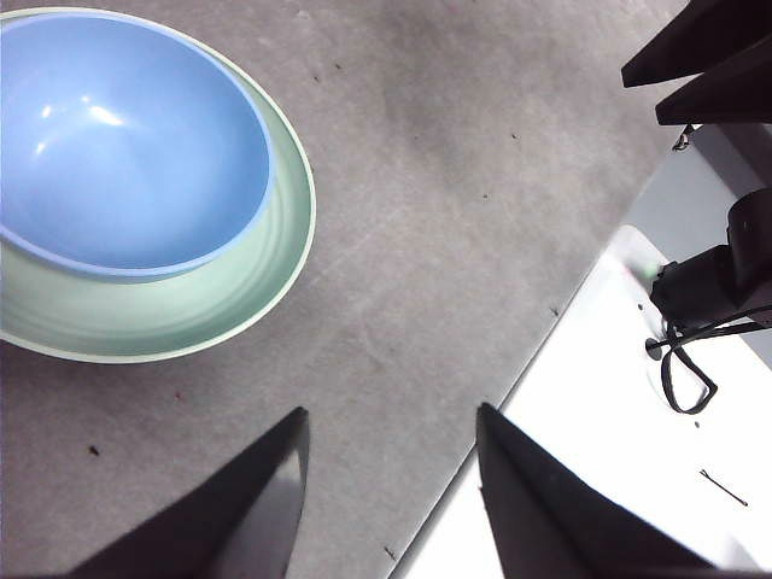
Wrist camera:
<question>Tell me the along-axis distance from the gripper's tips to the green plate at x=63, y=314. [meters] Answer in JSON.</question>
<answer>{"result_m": 0.105}</answer>
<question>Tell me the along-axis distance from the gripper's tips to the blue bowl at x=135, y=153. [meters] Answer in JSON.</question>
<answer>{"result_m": 0.182}</answer>
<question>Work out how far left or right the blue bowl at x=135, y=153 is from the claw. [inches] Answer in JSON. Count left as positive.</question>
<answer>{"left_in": 5.2}</answer>
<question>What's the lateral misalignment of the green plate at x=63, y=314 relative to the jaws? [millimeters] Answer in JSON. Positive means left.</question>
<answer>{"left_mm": 138}</answer>
